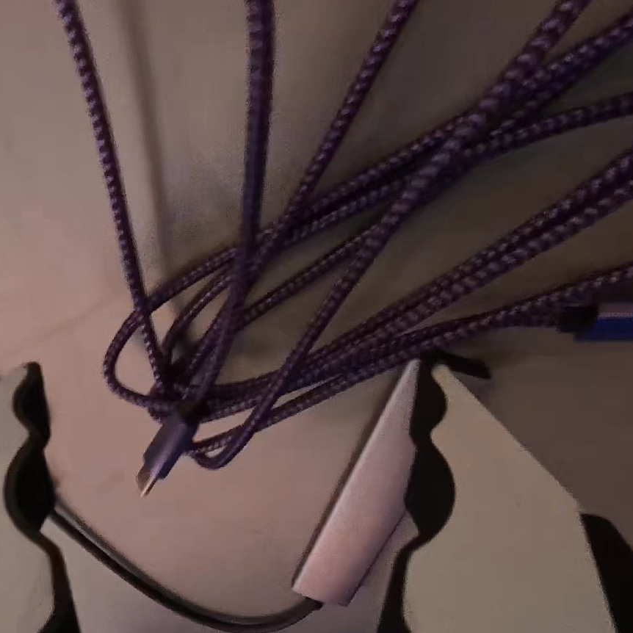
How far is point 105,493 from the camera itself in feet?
0.641

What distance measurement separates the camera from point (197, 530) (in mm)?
200

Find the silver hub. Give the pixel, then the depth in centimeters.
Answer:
(358, 488), 17.8 centimeters

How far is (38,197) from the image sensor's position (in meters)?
0.150

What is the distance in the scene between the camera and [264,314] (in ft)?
0.517

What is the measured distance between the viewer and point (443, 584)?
0.074 metres

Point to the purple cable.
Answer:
[443,145]

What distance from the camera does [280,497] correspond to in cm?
18.9
